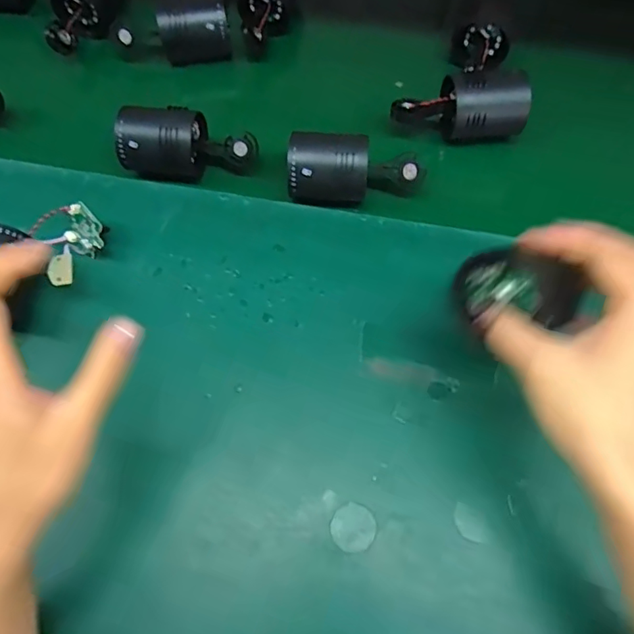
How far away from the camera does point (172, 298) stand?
1.355ft

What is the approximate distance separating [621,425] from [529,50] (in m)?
0.830

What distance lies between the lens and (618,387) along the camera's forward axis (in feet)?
0.801

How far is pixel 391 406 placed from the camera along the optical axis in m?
0.377

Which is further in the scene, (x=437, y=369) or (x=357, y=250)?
(x=357, y=250)

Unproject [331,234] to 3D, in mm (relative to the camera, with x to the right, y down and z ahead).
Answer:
(12, -70, 445)

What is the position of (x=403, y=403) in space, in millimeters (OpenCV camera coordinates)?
(62, 62, 378)

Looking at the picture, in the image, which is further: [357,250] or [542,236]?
[357,250]

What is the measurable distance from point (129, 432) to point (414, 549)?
0.212 meters

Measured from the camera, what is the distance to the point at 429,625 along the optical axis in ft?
1.054

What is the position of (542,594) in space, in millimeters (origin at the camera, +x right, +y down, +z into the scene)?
(143, 175, 332)

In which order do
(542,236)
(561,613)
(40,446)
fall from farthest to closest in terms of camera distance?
(561,613) → (542,236) → (40,446)

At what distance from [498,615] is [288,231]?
317 mm

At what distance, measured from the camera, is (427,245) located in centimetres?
43.5

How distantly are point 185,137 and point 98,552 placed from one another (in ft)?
1.059

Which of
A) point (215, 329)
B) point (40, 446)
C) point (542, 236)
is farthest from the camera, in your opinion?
point (215, 329)

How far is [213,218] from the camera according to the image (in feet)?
1.482

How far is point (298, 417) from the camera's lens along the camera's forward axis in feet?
1.228

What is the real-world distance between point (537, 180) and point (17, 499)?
39.72 inches

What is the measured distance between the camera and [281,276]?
1.401 feet

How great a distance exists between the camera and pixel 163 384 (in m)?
0.387

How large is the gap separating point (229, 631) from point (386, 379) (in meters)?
0.192

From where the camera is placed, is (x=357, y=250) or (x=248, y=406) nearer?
(x=248, y=406)
